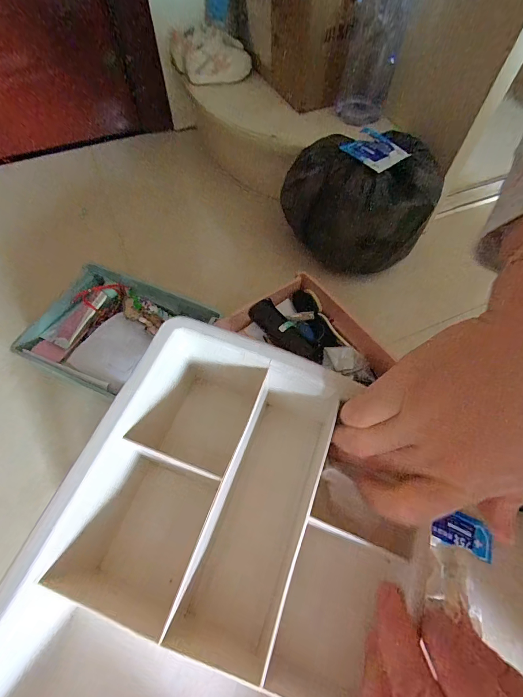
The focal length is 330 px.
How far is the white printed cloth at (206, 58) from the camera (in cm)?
69.9
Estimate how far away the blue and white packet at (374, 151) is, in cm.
51.0
